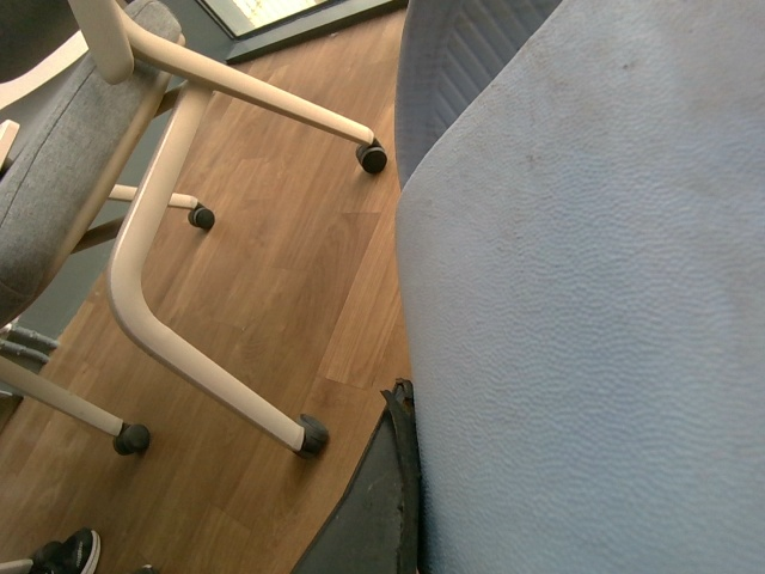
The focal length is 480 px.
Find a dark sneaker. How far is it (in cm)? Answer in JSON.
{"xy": [75, 556], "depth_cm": 85.2}
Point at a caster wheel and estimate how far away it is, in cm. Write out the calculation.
Position in the image: (373, 158)
Edge pixels: (366, 145), (379, 171)
Apparent size = √((379 - 366)² + (171 - 145)²) = 29 px
Actual size ≈ 5.3 cm
Distance from the camera = focal length × actual size / apparent size = 480 × 5.3 / 29 = 87.7 cm
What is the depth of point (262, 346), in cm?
85.7
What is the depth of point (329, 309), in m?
0.812
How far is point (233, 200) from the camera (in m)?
1.205
